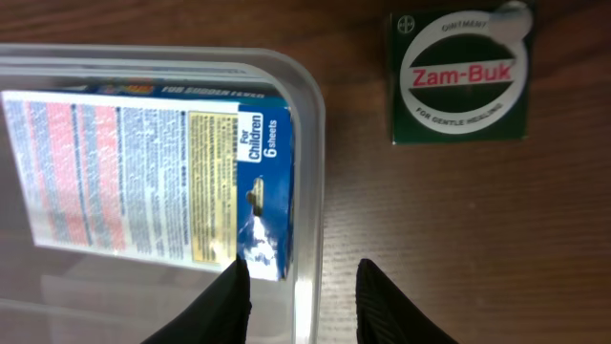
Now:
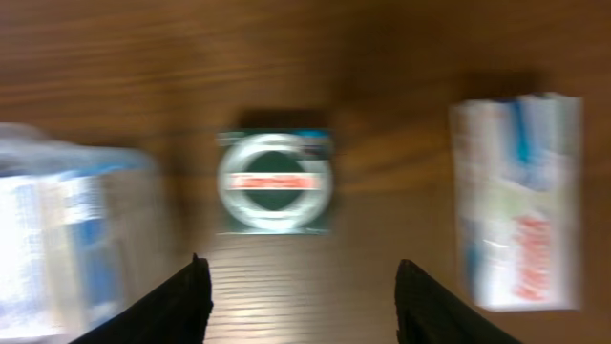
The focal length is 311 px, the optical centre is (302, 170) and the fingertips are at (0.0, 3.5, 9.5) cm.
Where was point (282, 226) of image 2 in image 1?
[467, 131]
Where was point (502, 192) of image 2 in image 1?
out of view
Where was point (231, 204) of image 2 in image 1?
[414, 105]
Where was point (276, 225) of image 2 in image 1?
[461, 129]
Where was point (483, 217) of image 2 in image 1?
out of view
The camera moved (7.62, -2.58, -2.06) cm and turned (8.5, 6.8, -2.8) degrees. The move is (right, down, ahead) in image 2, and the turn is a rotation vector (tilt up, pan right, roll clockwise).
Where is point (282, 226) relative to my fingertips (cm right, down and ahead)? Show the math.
Same point in image 1: (467, 131)
Lens distortion: small
With the camera's turn undone = (467, 131) rotated by (-8.5, -6.8, 2.8) degrees = (422, 185)
Shift in x = 422 - 282 = 140 px
Pixels from centre = 422 - 302 = 120 px
Depth = (focal length * move right - pixels from centre * move ahead) / shift = (311 * 7.62 - 120 * (-2.06)) / 140 = (2369.82 - (-247.2)) / 140 = 2617.02 / 140 = 18.7 cm
Right of the camera = (x - centre x) * depth / focal length = (282 - 302) * 18.7 / 311 = -1.2 cm
Down from the camera = (y - centre y) * depth / focal length = (226 - 170) * 18.7 / 311 = 3.4 cm
Offset = (right, down, depth) - fingertips = (-1.2, 3.4, 18.7) - (0.0, 3.5, 9.5) = (-1.2, -0.1, 9.2) cm
Between the fingers? no
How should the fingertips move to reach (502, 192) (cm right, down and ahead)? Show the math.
Same point in image 1: out of view, so can't triangulate
Estimated depth ≈ 17.0 cm
Right of the camera ≈ 11.1 cm
Down from the camera ≈ 1.2 cm
Offset = (right, down, depth) - fingertips = (11.1, 1.2, 17.0) - (0.0, 3.5, 9.5) = (11.1, -2.3, 7.5) cm
Between the fingers? no
